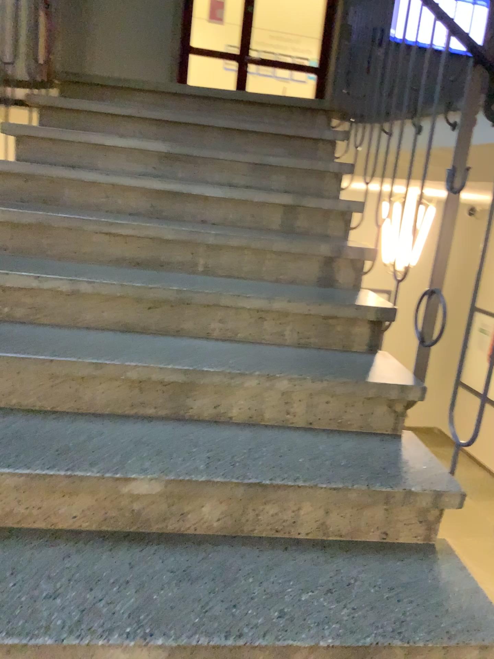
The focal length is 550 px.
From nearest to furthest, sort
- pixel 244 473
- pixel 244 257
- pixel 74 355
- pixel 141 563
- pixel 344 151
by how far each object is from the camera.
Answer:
pixel 141 563, pixel 244 473, pixel 74 355, pixel 244 257, pixel 344 151

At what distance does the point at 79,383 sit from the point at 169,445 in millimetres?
320

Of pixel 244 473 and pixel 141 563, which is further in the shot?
pixel 244 473

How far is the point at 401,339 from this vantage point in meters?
1.79

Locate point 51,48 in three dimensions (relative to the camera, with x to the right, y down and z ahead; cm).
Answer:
(-103, -145, 291)

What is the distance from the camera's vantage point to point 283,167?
257 centimetres

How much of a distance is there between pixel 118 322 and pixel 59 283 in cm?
22

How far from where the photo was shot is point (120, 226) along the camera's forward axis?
200 centimetres

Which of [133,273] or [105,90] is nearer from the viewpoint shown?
[133,273]

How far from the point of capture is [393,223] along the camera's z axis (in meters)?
1.96

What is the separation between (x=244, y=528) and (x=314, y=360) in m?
0.56

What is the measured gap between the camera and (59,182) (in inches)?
87.8

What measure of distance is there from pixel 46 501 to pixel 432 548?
95cm

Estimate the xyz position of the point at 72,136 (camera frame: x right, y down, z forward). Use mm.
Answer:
(-825, -881, 2602)

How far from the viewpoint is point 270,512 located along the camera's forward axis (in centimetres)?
134

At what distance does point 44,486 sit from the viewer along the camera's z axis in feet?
4.16

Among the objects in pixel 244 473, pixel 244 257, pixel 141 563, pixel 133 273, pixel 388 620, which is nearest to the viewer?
pixel 388 620

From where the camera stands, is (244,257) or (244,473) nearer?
(244,473)

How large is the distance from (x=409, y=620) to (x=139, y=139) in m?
2.29

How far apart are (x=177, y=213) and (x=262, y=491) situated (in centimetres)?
134

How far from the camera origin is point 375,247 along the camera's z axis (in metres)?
2.19

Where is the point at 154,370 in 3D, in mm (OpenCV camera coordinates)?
(-252, 133, 1509)

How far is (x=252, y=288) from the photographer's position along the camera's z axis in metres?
1.94
